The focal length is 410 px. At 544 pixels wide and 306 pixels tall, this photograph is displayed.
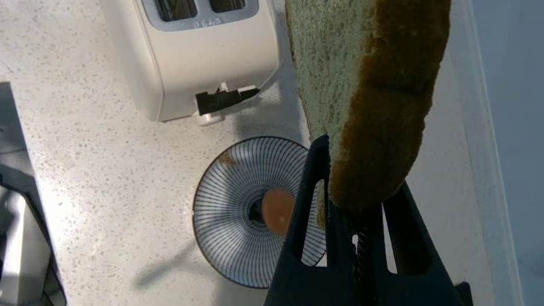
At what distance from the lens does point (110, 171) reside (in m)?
0.46

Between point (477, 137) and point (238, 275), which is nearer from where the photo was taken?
point (238, 275)

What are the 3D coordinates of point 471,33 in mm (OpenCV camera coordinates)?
(319, -192, 622)

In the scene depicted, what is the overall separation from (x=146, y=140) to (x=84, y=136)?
0.205 feet

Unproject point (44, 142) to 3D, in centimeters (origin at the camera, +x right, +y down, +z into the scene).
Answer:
(-23.5, -1.0, 44.0)

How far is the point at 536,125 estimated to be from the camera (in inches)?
21.45

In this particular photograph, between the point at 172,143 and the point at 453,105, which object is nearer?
the point at 172,143

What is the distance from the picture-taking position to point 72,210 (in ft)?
1.46

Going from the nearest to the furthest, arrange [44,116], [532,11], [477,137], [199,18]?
[199,18], [44,116], [532,11], [477,137]

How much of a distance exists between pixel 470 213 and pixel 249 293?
15.66 inches

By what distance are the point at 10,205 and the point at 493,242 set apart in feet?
3.22

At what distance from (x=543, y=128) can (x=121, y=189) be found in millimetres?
561

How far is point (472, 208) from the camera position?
2.107 feet

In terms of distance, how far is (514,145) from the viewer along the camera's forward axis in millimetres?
586

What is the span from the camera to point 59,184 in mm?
443

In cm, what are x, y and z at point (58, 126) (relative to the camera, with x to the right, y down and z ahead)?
(-22.3, -2.7, 44.4)

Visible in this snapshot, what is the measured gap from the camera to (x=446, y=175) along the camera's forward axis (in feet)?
2.06

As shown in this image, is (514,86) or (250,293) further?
(514,86)

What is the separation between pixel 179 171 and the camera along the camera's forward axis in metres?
0.48

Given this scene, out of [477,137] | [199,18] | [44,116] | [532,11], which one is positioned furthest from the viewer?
[477,137]

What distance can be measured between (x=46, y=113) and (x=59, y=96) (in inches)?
0.86

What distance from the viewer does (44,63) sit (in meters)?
0.44

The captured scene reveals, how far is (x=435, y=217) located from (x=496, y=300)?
7.28 inches
